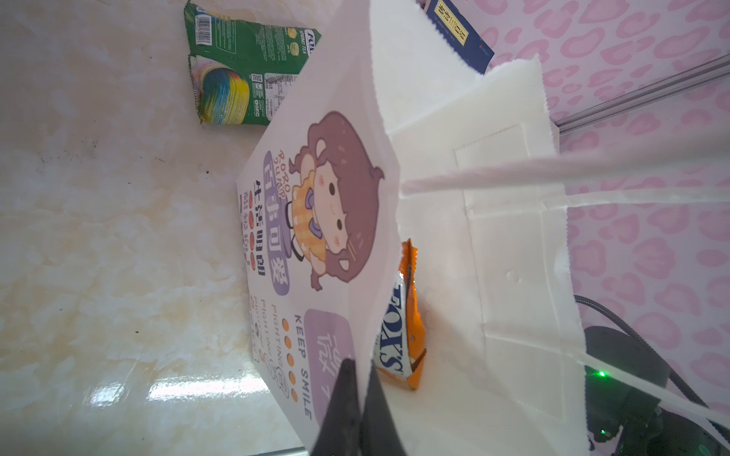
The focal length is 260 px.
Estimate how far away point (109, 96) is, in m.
0.26
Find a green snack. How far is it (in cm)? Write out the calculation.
Pixel: (247, 57)
Endpoints: (229, 123), (252, 22)
Apparent size = √((252 − 229)² + (123 − 22)²) = 104 px
Actual size ≈ 12.8 cm
Depth = focal length × actual size ÷ apparent size = 260 × 12.8 ÷ 104 = 32.0 cm
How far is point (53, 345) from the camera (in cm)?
22.3
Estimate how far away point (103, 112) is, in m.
0.25
